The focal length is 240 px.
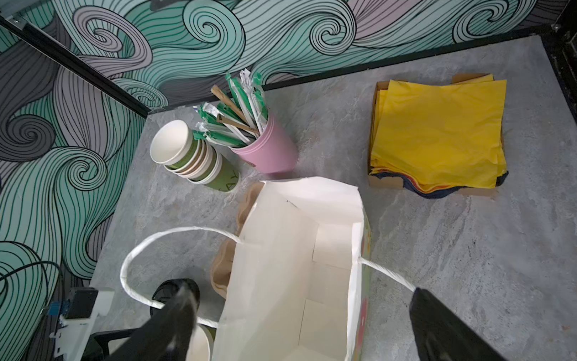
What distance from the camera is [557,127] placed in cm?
39.2

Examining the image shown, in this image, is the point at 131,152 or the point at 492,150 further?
the point at 131,152

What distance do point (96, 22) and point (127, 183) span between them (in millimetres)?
422

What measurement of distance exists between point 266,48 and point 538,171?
2.029 feet

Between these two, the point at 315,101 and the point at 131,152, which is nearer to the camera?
the point at 315,101

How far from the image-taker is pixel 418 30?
522 mm

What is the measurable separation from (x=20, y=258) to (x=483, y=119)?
1048mm

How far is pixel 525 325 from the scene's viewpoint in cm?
34.0

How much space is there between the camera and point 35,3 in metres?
0.568

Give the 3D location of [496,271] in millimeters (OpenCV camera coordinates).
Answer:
(329, 134, 371)

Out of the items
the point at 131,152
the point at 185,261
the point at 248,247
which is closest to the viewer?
the point at 248,247

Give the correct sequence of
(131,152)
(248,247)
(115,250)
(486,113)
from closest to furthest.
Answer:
(248,247), (486,113), (115,250), (131,152)

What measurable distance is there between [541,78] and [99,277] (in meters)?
1.123

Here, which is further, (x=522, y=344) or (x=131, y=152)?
(x=131, y=152)

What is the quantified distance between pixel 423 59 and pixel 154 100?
85.4 centimetres

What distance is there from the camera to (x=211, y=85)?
76.2 centimetres

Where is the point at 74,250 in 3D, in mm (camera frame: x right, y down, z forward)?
(-603, 182, 725)

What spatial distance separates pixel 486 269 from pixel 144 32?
87.3 cm

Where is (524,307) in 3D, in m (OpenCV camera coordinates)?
(0.349, 0.174, 0.346)

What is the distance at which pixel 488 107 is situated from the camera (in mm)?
397

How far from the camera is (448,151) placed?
41.2 centimetres

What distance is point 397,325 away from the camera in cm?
40.2

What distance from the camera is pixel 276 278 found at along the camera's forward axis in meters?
0.341
